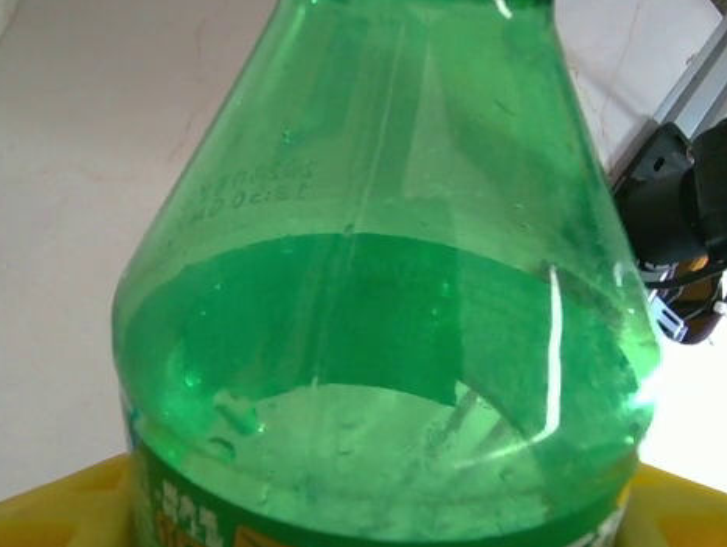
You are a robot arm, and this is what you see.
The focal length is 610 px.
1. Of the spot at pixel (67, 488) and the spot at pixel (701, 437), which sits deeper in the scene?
The spot at pixel (701, 437).
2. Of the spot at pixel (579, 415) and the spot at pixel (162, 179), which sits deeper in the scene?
The spot at pixel (162, 179).
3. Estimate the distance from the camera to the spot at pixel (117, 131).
33.2 centimeters.
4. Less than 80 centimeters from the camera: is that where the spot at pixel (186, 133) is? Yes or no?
Yes.
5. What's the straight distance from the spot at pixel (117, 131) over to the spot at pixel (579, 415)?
33.0 centimeters.
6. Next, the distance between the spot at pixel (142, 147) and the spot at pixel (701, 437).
45.0 centimeters.
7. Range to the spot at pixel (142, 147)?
33.6 centimeters.
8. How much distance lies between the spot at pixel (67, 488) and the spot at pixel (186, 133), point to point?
29.6 centimeters.
